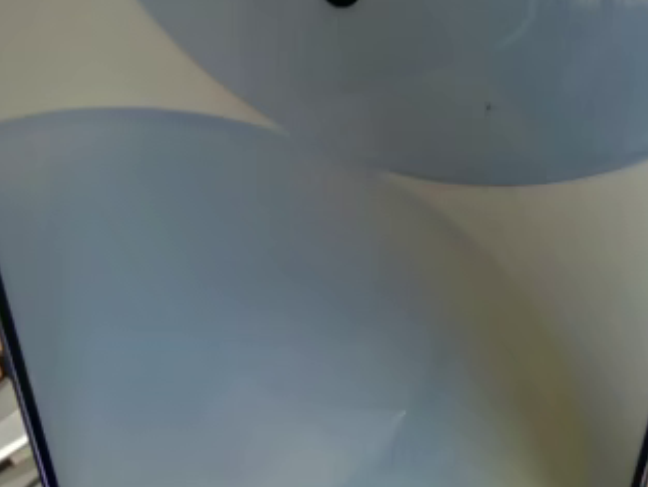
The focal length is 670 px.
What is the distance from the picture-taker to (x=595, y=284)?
2.67 inches

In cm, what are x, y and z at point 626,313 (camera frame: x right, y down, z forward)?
(3.2, 0.7, 6.9)

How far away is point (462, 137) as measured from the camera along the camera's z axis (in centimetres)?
6.3

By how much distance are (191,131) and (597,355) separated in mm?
48

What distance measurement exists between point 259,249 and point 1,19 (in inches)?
1.22

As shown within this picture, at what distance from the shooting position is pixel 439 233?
67 millimetres

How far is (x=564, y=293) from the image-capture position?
2.68 inches

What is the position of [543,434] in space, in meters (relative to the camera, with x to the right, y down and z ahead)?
(0.025, 0.022, 0.075)

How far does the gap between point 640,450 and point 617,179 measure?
34mm

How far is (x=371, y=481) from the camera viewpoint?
79 mm

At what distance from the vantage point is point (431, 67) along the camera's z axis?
0.061 metres

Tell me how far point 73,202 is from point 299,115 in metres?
0.024

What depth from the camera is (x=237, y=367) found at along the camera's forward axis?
7.4cm

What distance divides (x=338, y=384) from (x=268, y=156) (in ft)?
0.086

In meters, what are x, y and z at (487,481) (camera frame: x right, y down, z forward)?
(0.020, 0.029, 0.078)

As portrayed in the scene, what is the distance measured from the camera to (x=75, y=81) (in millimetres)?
65

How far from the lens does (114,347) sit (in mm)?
74

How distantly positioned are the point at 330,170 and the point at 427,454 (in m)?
0.036
